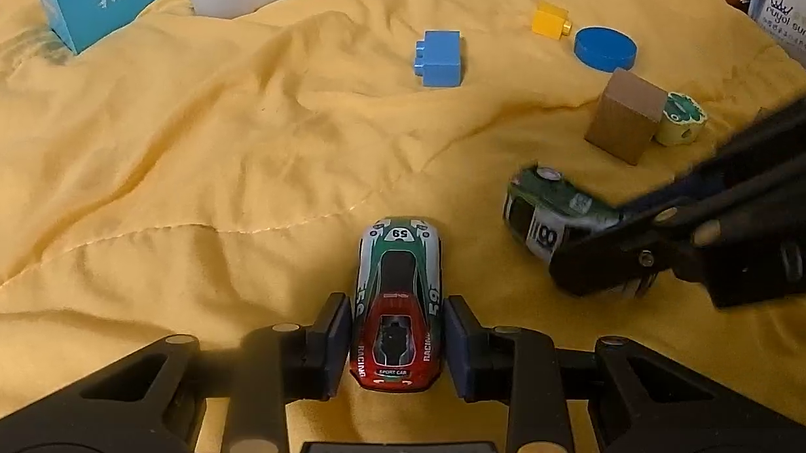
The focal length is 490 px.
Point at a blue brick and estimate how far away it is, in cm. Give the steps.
Pixel: (438, 55)
Endpoints: (415, 58), (460, 58)
Span in the image = 460 - 415 = 45 px
True span: about 2.3 cm
Depth = focal length * true span / span in the image = 490 * 2.3 / 45 = 25.0 cm
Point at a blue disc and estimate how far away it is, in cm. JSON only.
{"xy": [605, 50], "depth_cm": 25.8}
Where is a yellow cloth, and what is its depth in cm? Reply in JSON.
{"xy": [194, 173], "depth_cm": 19.9}
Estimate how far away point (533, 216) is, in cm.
16.4
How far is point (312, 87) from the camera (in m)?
0.240
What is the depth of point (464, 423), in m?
0.135
